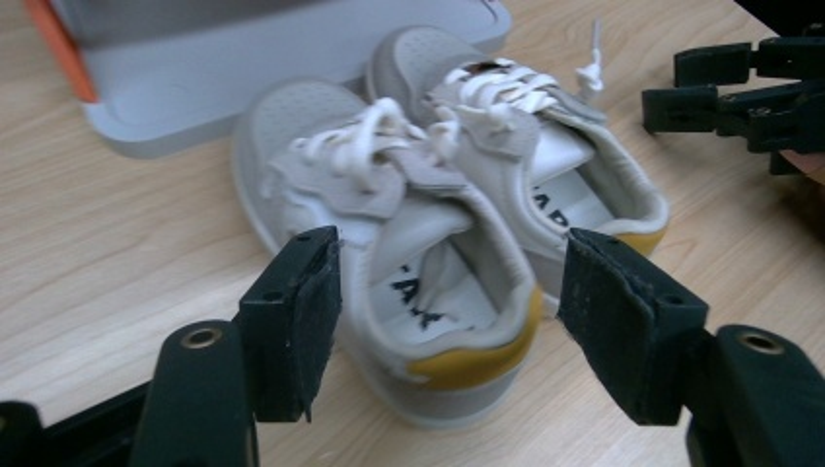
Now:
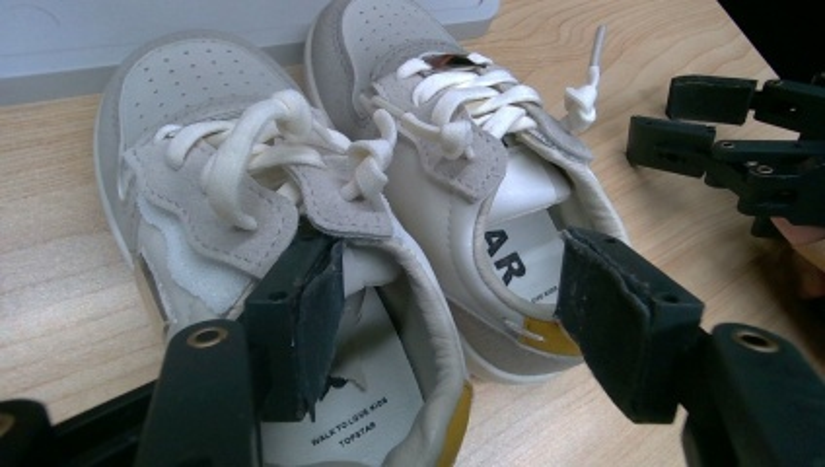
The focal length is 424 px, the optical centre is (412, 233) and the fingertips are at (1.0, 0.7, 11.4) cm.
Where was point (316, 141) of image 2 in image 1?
[402, 133]
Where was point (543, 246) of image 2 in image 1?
[579, 202]
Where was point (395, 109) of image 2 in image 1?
[450, 105]
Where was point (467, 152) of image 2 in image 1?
[509, 126]
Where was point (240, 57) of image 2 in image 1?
[328, 91]
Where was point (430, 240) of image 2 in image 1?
[491, 193]
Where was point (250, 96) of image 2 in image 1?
[343, 114]
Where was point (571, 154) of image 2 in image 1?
[588, 118]
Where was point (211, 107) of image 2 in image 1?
[318, 125]
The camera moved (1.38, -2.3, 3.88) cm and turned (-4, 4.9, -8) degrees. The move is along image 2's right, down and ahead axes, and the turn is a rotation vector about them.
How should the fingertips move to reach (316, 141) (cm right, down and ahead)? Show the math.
In image 1: (402, 133)
Lens distortion: small
Corrected for the turn = (402, 133) rotated by (4, -4.9, 8) degrees = (382, 98)
Disparity in x = 382 - 316 = 66 px
Pixels from centre = 382 - 412 = -30 px
Depth = (focal length * move right - pixels from centre * move ahead) / disparity = (424 * 1.38 - (-30) * 3.88) / 66 = (585.12 - (-116.4)) / 66 = 701.52 / 66 = 10.6 cm
Right of the camera = (x - centre x) * depth / focal length = (316 - 412) * 10.6 / 424 = -2.4 cm
Down from the camera = (y - centre y) * depth / focal length = (141 - 233) * 10.6 / 424 = -2.3 cm
From the fingertips = (right, down, depth) - fingertips = (-2.4, -2.3, 10.6) - (1.0, 0.7, 11.4) = (-3.4, -3.0, -0.8) cm
Between the fingers? no
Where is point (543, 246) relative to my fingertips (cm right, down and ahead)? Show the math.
In image 1: (579, 202)
Lens distortion: small
Corrected for the turn = (579, 202) rotated by (4, -4.9, 8) degrees = (544, 194)
Disparity in y = 194 - 246 = -52 px
Pixels from centre = 194 - 233 = -39 px
Depth = (focal length * move down - pixels from centre * move ahead) / disparity = (424 * (-2.3) - (-39) * 3.88) / (-52) = (-975.2 - (-151.32)) / (-52) = -823.88 / (-52) = 15.8 cm
Right of the camera = (x - centre x) * depth / focal length = (543 - 412) * 15.8 / 424 = 4.9 cm
Down from the camera = (y - centre y) * depth / focal length = (246 - 233) * 15.8 / 424 = 0.5 cm
From the fingertips = (right, down, depth) - fingertips = (4.9, 0.5, 15.8) - (1.0, 0.7, 11.4) = (3.9, -0.2, 4.4) cm
Between the fingers? no
